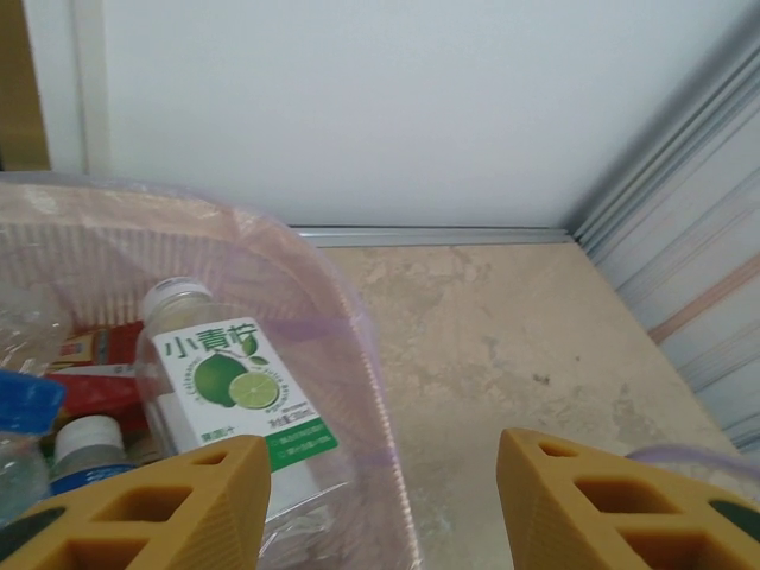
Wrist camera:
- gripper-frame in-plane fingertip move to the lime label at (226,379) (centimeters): 7.1 to the left / 6.2 down
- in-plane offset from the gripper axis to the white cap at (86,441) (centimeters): 15.0 to the left / 10.5 down
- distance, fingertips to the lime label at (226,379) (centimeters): 13.9
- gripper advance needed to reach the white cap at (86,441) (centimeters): 10.5
